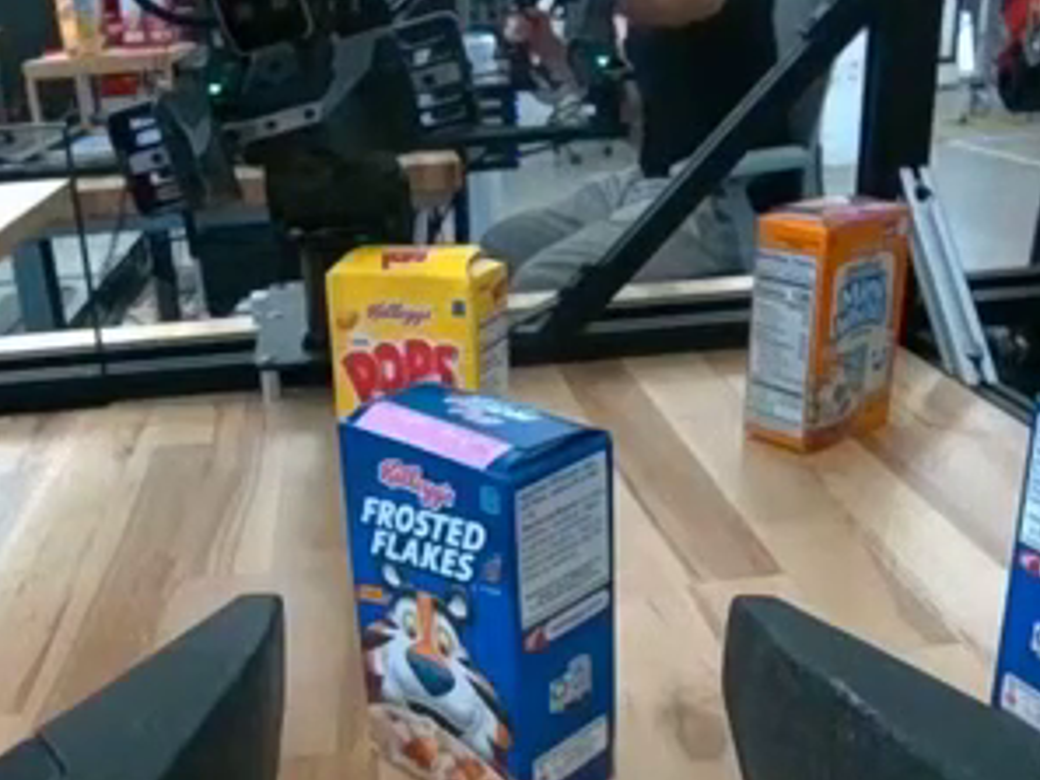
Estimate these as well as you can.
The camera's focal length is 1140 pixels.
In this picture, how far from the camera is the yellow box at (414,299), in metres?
roughly 0.466 metres
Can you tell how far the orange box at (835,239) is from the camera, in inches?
roughly 21.8 inches
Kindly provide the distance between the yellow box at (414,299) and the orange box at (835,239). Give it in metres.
roughly 0.227 metres
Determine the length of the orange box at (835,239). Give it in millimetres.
roughly 130 millimetres
